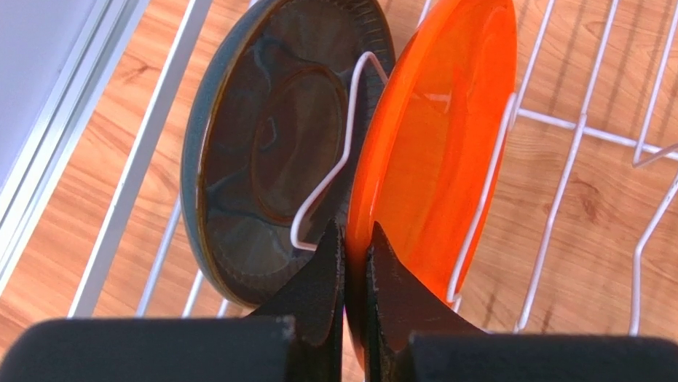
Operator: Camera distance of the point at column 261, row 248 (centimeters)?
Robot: 19
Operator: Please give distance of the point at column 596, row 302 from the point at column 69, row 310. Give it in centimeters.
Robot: 29
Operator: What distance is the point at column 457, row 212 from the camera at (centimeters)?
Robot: 21
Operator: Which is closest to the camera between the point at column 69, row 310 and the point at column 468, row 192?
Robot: point at column 468, row 192
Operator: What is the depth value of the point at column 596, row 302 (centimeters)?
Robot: 24
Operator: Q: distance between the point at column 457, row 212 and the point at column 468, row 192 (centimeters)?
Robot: 1
